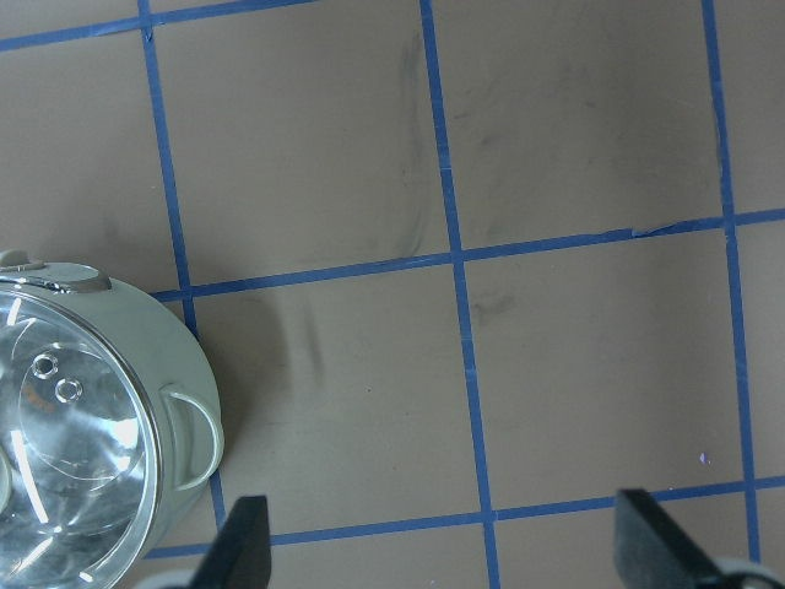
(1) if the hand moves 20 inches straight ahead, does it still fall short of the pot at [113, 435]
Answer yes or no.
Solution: no
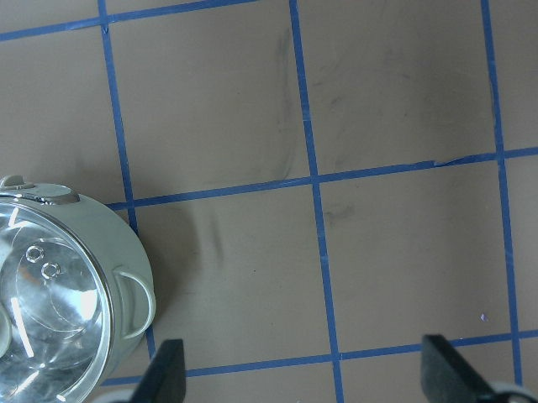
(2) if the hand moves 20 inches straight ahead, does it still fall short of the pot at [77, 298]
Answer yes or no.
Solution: no
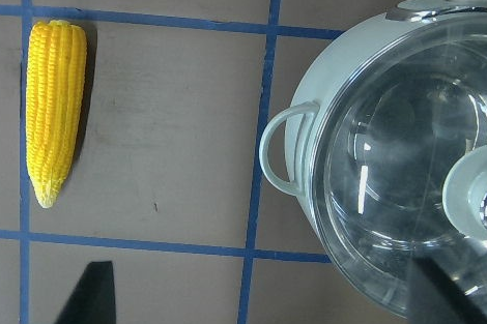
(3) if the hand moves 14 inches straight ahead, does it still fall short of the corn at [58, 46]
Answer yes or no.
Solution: no
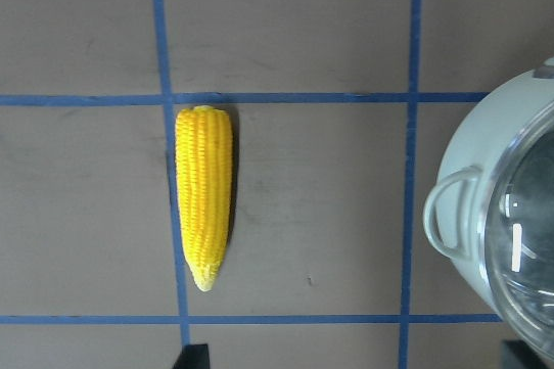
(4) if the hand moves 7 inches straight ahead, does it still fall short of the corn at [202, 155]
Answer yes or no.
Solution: yes
